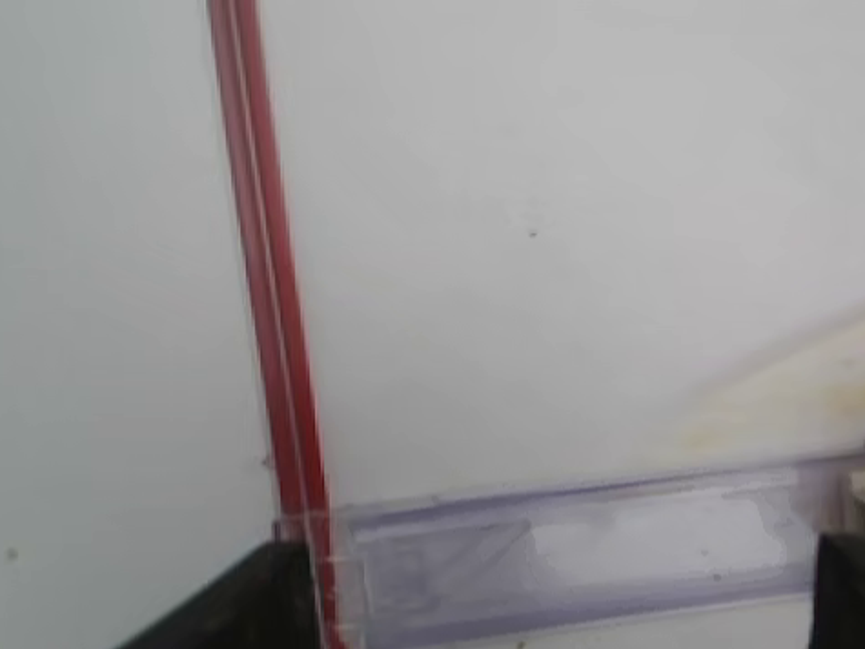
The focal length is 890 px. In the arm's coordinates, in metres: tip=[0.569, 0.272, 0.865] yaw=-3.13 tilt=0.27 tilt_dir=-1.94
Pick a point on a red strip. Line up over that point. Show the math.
Red strip: at (243, 86)
Where the gripper would land: (521, 465)
Gap right in the image ≈ -0.060 m
Gap up in the image ≈ 0.087 m
Image right, in the arm's axes = (cos(yaw), sin(yaw)) = (cos(-3.13), sin(-3.13)) = (-1.000, -0.012)
Image up, in the arm's axes = (-sin(yaw), cos(yaw)) = (0.012, -1.000)
Move = gap right × image right + gap up × image up = -0.060 × (-1.000, -0.012) + 0.087 × (0.012, -1.000) = (0.061, -0.086) m
New position = tip + move = (0.569, 0.272) + (0.061, -0.086) = (0.630, 0.186) m
Distance to move = √(0.061² + (-0.086)²) = 0.105 m
Already lined up (within 0.02 m)? 0.105 ≥ 0.02, so no
